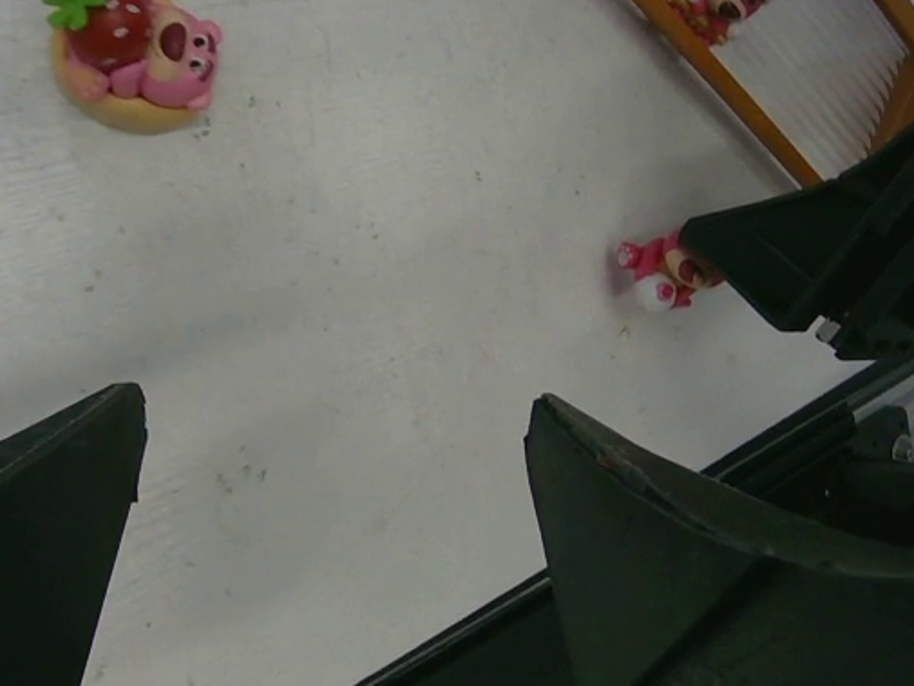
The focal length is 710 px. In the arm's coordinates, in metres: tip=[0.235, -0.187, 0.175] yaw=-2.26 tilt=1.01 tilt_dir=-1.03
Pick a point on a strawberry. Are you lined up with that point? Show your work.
Strawberry: at (104, 19)
Going straight down, the gripper lands at: (160, 378)
Gap right in the image ≈ -0.033 m
Gap up in the image ≈ 0.122 m
Image right, in the arm's axes = (cos(yaw), sin(yaw)) = (cos(-2.26), sin(-2.26)) = (-0.636, -0.772)
Image up, in the arm's axes = (-sin(yaw), cos(yaw)) = (0.772, -0.636)
Move = gap right · image right + gap up · image up = -0.033 · (-0.636, -0.772) + 0.122 · (0.772, -0.636) = (0.115, -0.052) m
Goal = tip + move = (0.235, -0.187) + (0.115, -0.052) = (0.350, -0.239) m
Length of the move = √(0.115² + (-0.052)²) = 0.126 m
Lined up (within 0.02 m)? 0.126 ≥ 0.02, so no
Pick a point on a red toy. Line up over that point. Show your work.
Red toy: at (668, 272)
Going straight down, the gripper lands at: (160, 378)
Gap right in the image ≈ 0.248 m
Gap up in the image ≈ 0.056 m
Image right, in the arm's axes = (cos(yaw), sin(yaw)) = (cos(-2.26), sin(-2.26)) = (-0.636, -0.772)
Image up, in the arm's axes = (-sin(yaw), cos(yaw)) = (0.772, -0.636)
Move = gap right · image right + gap up · image up = 0.248 · (-0.636, -0.772) + 0.056 · (0.772, -0.636) = (-0.114, -0.227) m
Goal = tip + move = (0.235, -0.187) + (-0.114, -0.227) = (0.121, -0.414) m
Length of the move = √((-0.114)² + (-0.227)²) = 0.254 m
Lined up to begin with (within 0.02 m)? 0.254 ≥ 0.02, so no
